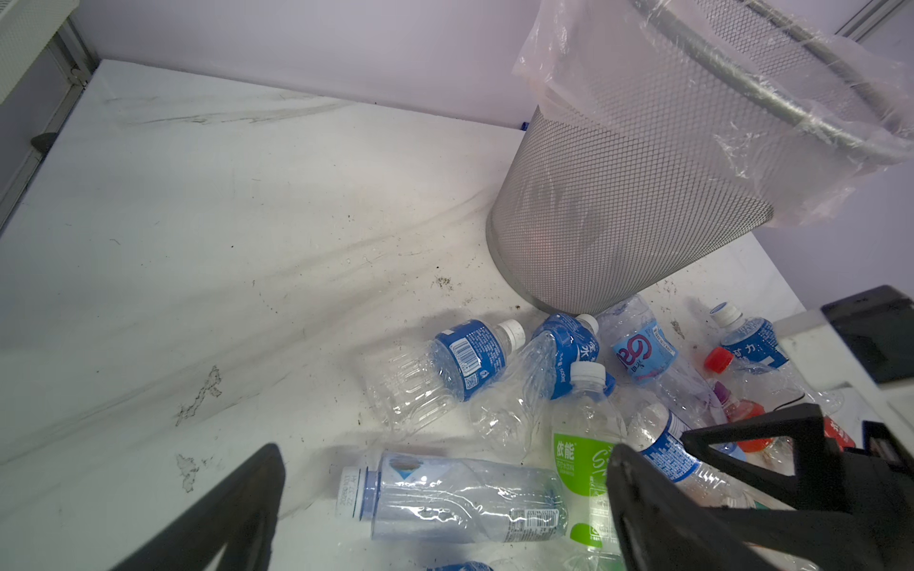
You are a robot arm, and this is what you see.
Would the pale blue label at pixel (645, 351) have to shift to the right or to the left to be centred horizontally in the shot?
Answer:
Left
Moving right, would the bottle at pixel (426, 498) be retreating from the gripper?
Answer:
No
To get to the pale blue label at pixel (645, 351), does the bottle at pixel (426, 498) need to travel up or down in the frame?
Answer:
Up
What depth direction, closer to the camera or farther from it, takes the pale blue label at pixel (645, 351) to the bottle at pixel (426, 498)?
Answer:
Closer
